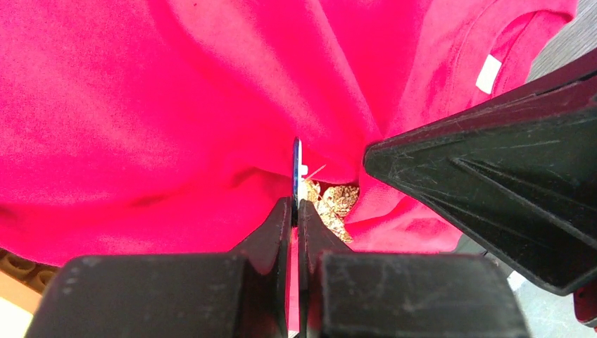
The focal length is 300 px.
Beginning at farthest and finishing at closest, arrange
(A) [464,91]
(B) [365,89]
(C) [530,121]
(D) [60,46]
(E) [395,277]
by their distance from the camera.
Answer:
(A) [464,91]
(B) [365,89]
(D) [60,46]
(C) [530,121]
(E) [395,277]

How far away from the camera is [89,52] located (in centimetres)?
15.2

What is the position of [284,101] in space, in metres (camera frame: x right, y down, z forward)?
(-0.008, -0.037, 0.164)

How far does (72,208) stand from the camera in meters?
0.158

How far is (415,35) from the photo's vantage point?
211 millimetres

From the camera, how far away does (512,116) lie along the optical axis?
9.0 centimetres

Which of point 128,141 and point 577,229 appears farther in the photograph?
point 128,141

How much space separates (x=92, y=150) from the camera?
6.32 inches

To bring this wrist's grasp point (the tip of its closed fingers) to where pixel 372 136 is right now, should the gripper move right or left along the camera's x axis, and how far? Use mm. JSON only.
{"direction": "right", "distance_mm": 46}

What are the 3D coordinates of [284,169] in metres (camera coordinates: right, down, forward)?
(-0.008, 0.000, 0.181)

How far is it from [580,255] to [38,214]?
22.9 centimetres

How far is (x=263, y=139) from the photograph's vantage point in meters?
0.183

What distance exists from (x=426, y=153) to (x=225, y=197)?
11.6 centimetres

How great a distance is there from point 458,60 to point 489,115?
0.151 meters

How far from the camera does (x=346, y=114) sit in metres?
0.170

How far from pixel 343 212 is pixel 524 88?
0.381 feet

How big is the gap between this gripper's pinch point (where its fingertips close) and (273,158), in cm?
4.3

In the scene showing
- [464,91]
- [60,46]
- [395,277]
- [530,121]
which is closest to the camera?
[395,277]

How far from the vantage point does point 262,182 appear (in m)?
0.188

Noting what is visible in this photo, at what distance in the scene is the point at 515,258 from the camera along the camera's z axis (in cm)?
10.4

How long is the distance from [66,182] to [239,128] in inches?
3.71

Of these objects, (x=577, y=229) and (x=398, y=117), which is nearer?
(x=577, y=229)

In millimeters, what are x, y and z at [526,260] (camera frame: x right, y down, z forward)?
(78, 31, 103)

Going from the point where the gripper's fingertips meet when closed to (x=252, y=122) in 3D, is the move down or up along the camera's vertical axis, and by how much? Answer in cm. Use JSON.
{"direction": "up", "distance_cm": 4.6}

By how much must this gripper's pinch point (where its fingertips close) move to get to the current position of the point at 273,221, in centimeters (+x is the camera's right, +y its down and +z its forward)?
(-0.6, 0.1, -3.7)

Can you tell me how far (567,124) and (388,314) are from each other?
8.4 cm

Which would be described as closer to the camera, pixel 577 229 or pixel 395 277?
pixel 395 277
